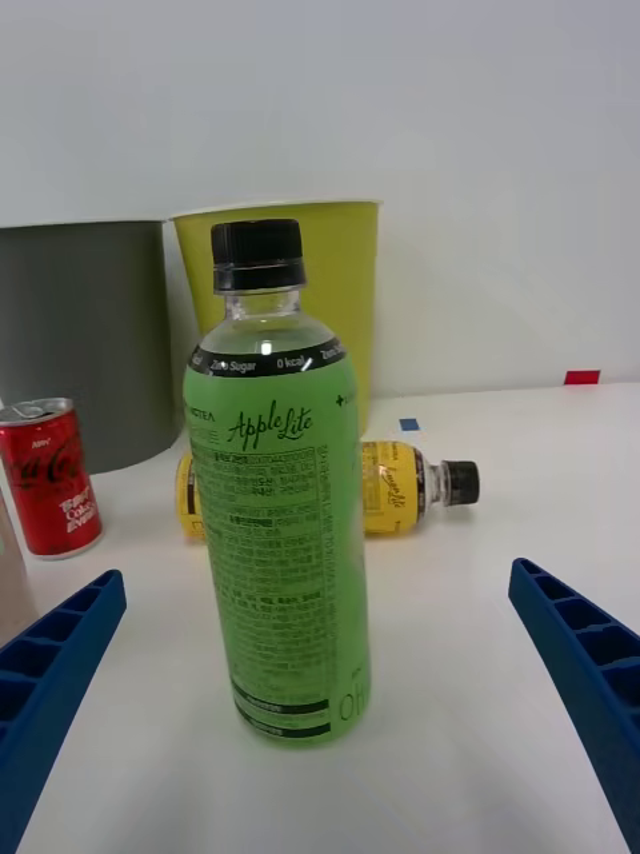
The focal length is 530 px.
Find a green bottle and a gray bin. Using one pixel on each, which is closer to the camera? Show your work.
Green bottle: pixel (272, 419), depth ≈ 16.4 cm
Gray bin: pixel (96, 318), depth ≈ 45.6 cm
Depths: 16.4 < 45.6
Answer: green bottle
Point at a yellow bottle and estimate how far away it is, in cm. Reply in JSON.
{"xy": [396, 487], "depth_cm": 34.0}
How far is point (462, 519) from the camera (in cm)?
38.3
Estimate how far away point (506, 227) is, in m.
0.601
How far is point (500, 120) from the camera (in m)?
0.559
